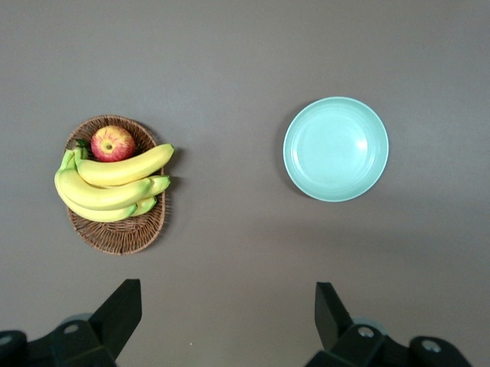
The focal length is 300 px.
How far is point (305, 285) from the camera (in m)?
0.630
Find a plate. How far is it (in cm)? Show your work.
Position in the image: (336, 149)
Edges: (283, 149), (389, 149)
Span in the image = 389 - 283 = 106 px
Physical span ≈ 19.9 cm
Distance = focal length · physical span / span in the image = 300 · 19.9 / 106 = 56.3 cm
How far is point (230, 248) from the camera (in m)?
0.627
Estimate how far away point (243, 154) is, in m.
0.598
